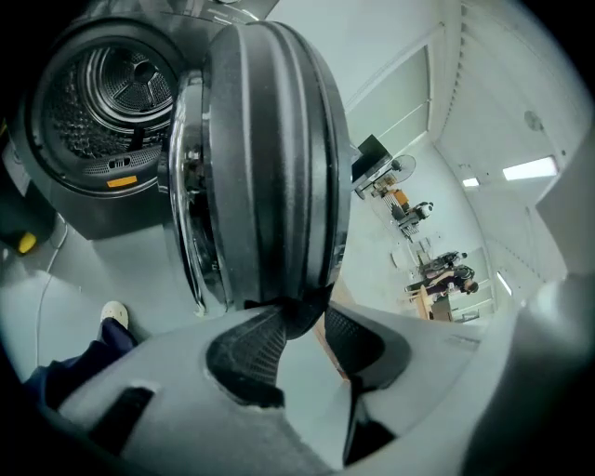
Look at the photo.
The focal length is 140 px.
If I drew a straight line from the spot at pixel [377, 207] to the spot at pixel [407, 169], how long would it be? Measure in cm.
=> 130.6 centimetres
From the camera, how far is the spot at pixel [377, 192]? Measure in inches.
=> 158.8 inches
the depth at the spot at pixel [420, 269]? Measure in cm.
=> 378.1 centimetres
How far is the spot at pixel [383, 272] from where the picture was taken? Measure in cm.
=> 214.4 centimetres
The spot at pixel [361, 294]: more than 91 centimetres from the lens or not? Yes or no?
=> yes
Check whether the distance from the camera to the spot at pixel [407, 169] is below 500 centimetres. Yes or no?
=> yes
